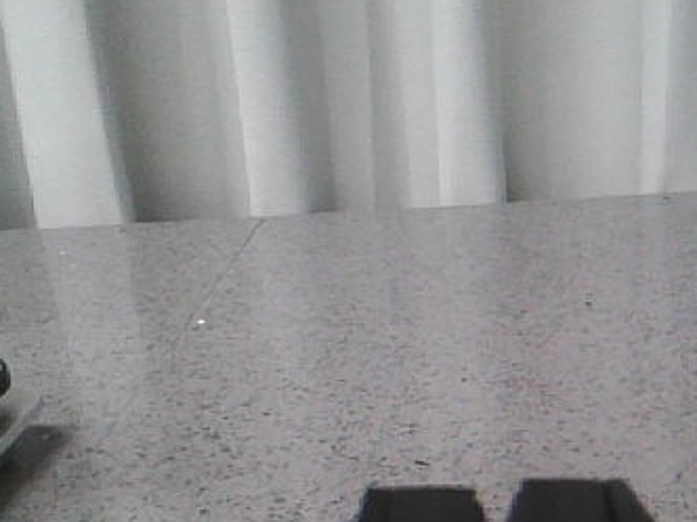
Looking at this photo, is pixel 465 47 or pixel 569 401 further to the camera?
pixel 465 47

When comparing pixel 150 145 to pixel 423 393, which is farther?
pixel 150 145

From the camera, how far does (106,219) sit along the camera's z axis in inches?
29.03

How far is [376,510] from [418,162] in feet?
2.070

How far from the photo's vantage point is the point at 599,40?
0.691 meters

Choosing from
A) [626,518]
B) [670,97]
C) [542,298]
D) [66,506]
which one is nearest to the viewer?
[626,518]

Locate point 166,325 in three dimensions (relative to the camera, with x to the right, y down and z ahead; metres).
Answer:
(-0.089, 0.033, 0.530)

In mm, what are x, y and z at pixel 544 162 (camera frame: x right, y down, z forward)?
(139, -71, 727)

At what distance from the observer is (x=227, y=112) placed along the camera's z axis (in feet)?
2.431

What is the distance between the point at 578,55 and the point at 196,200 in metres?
0.292

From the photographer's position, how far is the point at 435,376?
0.439 m

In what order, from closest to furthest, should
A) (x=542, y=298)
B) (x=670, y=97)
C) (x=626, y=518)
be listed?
1. (x=626, y=518)
2. (x=542, y=298)
3. (x=670, y=97)

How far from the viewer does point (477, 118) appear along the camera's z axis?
0.704m

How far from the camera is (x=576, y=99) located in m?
0.707

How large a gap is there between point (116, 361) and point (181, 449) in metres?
0.102

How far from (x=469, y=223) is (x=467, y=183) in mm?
53

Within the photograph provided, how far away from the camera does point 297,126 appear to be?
0.722 metres

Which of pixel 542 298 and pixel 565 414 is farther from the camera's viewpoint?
pixel 542 298

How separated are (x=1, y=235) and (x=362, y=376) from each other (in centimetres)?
37.6

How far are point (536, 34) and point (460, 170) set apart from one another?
0.349 ft

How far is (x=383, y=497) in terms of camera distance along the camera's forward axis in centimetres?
10.7

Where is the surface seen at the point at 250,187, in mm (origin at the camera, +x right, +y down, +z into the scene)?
(-67, -51, 734)

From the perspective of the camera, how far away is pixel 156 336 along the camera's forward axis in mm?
518
